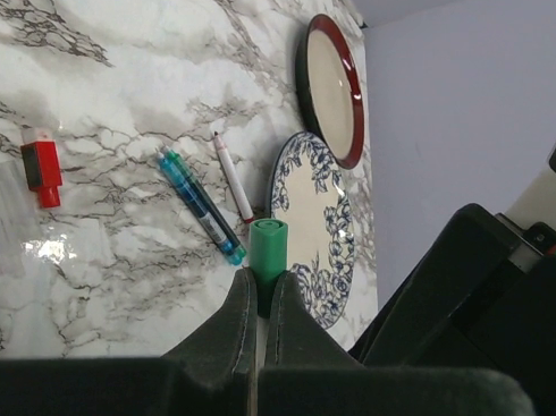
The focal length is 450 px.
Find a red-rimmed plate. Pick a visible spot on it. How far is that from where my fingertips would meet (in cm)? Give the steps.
Where the fingertips would meet: at (271, 284), depth ≈ 14.9 cm
Red-rimmed plate: at (326, 73), depth ≈ 60.1 cm
Ahead = object depth − fingertip depth = 60.1 − 14.9 = 45.2 cm
Right of the fingertips ≈ 5.5 cm
Down from the fingertips ≈ -23.0 cm
Distance = √(ahead² + right² + down²) = √(45.2² + 5.5² + (-23.0)²) = 51.0 cm
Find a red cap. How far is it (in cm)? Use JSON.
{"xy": [49, 195], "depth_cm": 22.6}
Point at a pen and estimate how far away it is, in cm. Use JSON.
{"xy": [225, 158], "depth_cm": 37.5}
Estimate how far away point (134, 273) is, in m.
0.284
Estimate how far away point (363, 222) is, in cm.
71.0
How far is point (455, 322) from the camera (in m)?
0.171
